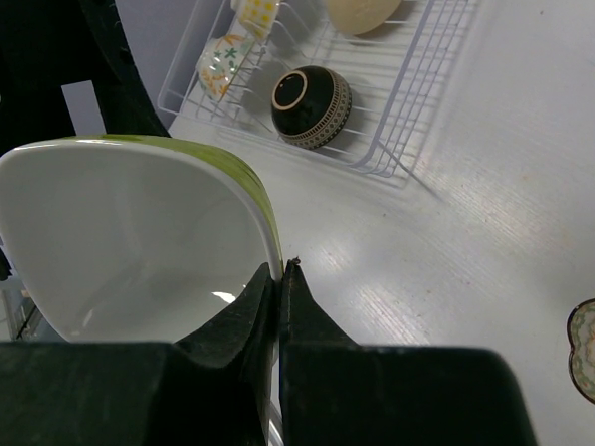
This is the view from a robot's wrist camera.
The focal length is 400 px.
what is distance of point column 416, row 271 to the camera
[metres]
Approx. 0.441 m.
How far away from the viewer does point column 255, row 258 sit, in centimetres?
Approx. 17.3 cm.
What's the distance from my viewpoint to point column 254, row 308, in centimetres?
Approx. 9.7 cm.
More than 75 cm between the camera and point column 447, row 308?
Nope.
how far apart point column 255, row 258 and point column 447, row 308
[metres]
Approx. 0.306 m.
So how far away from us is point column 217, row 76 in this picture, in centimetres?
Approx. 56.7 cm.
